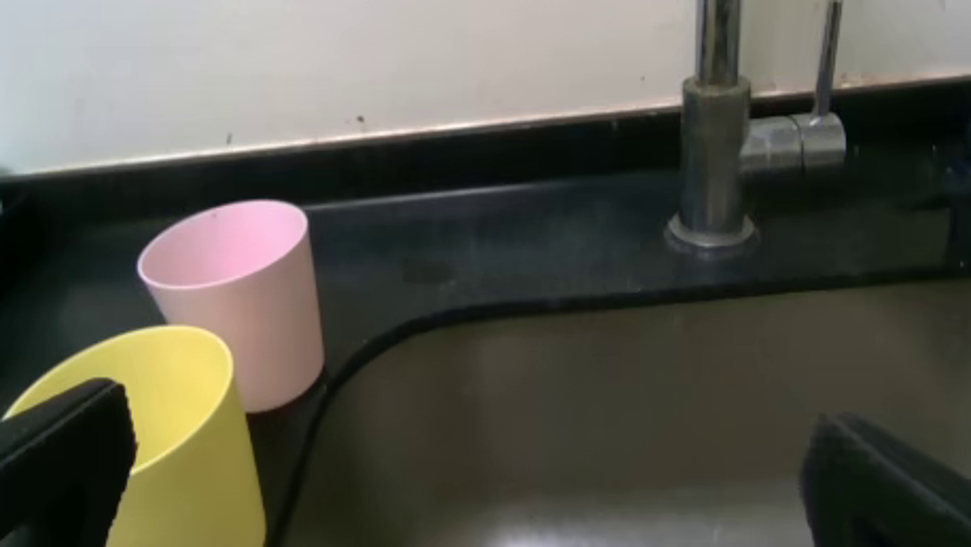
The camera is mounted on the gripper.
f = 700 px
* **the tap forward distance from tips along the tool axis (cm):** 27.3
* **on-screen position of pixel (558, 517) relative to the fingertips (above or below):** below
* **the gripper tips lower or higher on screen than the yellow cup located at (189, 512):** higher
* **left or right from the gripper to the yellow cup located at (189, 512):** left
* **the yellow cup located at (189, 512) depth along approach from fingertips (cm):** 4.9
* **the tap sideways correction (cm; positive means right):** 15.1
